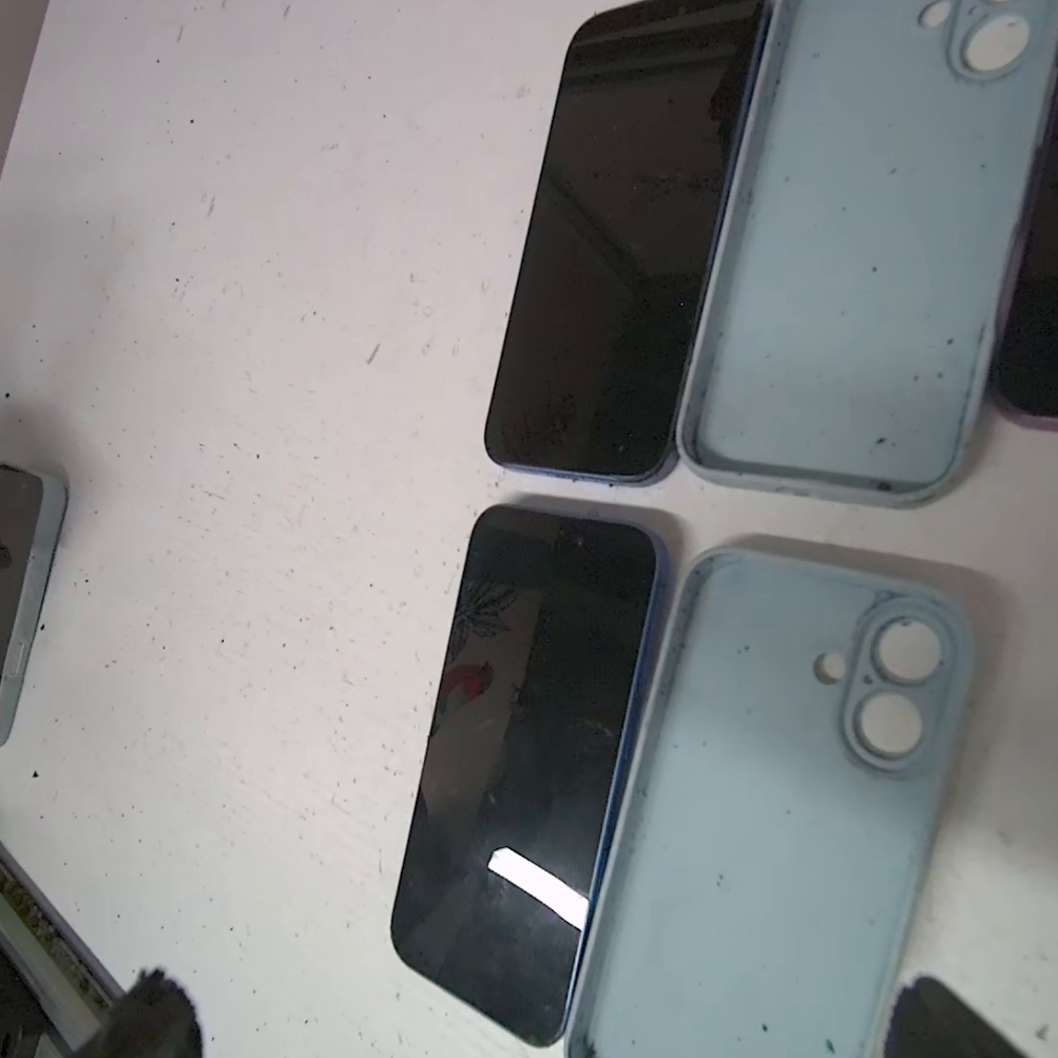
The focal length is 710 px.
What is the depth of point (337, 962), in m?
0.260
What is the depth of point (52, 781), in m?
0.373
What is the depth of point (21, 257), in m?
0.474
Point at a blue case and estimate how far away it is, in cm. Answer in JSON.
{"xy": [771, 845], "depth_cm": 18.7}
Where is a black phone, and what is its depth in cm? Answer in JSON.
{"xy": [545, 648], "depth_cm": 22.1}
